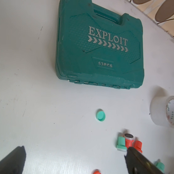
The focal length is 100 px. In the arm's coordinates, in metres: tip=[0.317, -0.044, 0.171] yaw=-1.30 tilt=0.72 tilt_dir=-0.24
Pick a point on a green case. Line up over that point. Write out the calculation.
Green case: at (99, 45)
Going straight down, the gripper lands at: (48, 126)
Error right in the picture: about 0.104 m
Error up in the picture: about 0.177 m
Picture right, in the arm's axes = (cos(yaw), sin(yaw)) = (cos(-1.30), sin(-1.30)) = (0.267, -0.964)
Picture up, in the arm's axes = (-sin(yaw), cos(yaw)) = (0.964, 0.267)
Move = error right * picture right + error up * picture up = 0.104 * (0.267, -0.964) + 0.177 * (0.964, 0.267) = (0.198, -0.053) m
Goal = tip + move = (0.317, -0.044) + (0.198, -0.053) = (0.515, -0.097) m
Length of the move = sqrt(0.198^2 + (-0.053)^2) = 0.205 m
Lined up before moving (within 0.02 m)? 0.205 >= 0.02, so no
